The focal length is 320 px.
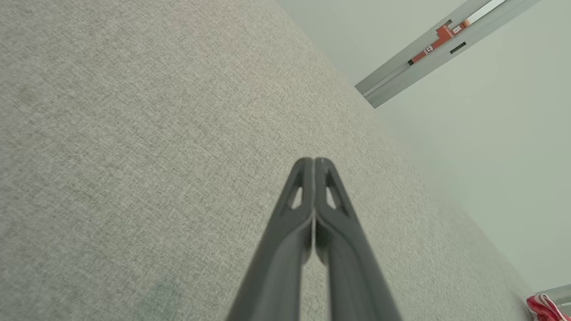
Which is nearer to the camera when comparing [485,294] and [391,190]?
[391,190]

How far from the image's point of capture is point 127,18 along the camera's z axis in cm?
21.1

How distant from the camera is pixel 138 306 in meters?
0.15

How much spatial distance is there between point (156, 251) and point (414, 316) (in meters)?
0.22

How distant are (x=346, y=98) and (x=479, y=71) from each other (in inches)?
18.30

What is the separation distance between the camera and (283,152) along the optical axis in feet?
0.82

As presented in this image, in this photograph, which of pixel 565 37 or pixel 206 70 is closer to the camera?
pixel 206 70

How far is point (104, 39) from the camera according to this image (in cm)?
19.2

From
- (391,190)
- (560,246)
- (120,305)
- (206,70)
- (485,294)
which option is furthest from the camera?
(560,246)

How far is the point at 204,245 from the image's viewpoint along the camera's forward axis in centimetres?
17.6

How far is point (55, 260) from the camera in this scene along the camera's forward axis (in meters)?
0.13

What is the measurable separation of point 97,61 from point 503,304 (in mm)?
529

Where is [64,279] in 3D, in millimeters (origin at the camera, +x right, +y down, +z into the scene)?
(-89, 48, 133)

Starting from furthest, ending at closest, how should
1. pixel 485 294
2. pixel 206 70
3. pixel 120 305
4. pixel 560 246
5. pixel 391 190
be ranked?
pixel 560 246 → pixel 485 294 → pixel 391 190 → pixel 206 70 → pixel 120 305

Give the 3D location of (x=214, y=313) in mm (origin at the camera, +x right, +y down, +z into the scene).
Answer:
(-35, 77, 165)

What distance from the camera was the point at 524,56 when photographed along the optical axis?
630 millimetres

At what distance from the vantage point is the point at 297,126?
0.28 meters

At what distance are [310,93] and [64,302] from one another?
0.26 m

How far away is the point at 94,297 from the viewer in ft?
0.45

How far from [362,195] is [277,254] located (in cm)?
24.2

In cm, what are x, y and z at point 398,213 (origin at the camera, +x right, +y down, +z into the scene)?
(11.8, 5.5, 32.7)

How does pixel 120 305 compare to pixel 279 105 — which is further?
pixel 279 105

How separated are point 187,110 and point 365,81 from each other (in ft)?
2.08
